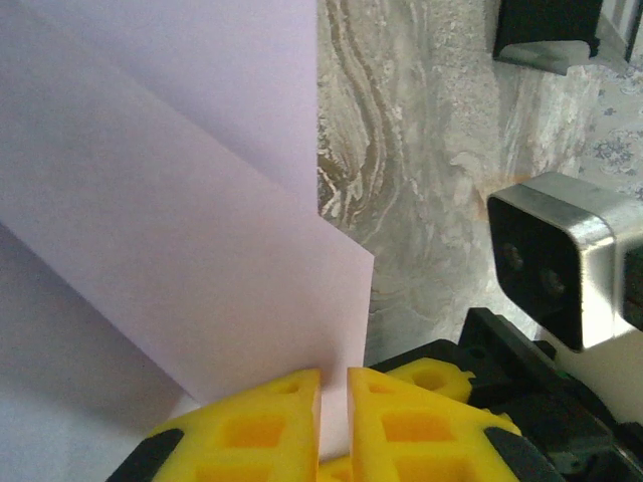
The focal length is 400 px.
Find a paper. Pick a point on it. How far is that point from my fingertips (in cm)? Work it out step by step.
Where the fingertips would meet: at (332, 389), depth ≈ 9.3 cm
Paper: at (237, 290), depth ≈ 8.2 cm
Forward = object depth − fingertip depth = 8.2 − 9.3 = -1.1 cm
Right of the fingertips ≈ -2.0 cm
Down from the fingertips ≈ -2.5 cm
Straight-line distance = √(forward² + right² + down²) = √((-1.1)² + (-2.0)² + (-2.5)²) = 3.4 cm
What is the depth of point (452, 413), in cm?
6.7
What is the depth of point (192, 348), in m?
0.079
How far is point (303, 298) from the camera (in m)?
0.093
